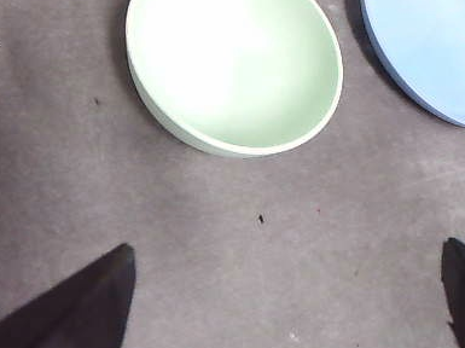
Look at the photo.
the blue plate at pixel x=454, y=27 forward distance from tips along the tool axis ... 0.39 m
fingertips to the green bowl at pixel x=237, y=64 along approach axis ... 0.26 m
left/right shift for the green bowl at pixel x=237, y=64 ... 0.04 m left
the blue plate at pixel x=454, y=27 left-right offset relative to the gripper ... 0.15 m right
